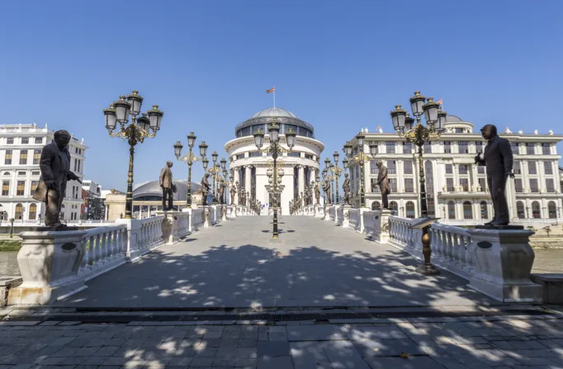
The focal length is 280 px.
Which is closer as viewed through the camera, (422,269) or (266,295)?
(266,295)

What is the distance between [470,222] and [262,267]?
194 ft

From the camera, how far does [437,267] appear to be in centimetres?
759

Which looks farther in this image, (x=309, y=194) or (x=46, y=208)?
(x=309, y=194)

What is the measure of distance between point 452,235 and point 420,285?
201 centimetres

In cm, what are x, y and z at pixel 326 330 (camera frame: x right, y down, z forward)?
(62, 202, 389)

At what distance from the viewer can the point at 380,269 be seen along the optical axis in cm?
739

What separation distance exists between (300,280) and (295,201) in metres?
57.3

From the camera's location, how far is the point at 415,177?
58646 mm

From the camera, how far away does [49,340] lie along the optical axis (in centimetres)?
364

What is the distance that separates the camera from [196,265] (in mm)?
7873

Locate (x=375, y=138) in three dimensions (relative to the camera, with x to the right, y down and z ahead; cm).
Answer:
(1982, -976, 5986)

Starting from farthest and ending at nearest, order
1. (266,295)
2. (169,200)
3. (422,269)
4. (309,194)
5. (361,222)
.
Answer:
(309,194) → (361,222) → (169,200) → (422,269) → (266,295)

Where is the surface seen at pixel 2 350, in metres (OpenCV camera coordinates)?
(-3.36, 2.00, 3.36)

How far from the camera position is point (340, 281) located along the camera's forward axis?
20.6 feet

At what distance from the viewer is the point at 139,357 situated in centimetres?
319

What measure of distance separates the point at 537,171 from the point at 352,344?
79.0 meters

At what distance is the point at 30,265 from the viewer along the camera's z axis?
5.01m

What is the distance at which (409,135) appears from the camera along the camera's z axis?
34.8ft

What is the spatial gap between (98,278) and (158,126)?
5896 mm

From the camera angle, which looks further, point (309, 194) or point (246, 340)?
point (309, 194)

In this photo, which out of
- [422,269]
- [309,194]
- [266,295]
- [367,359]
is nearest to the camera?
[367,359]

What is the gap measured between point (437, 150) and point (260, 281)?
64.7 m
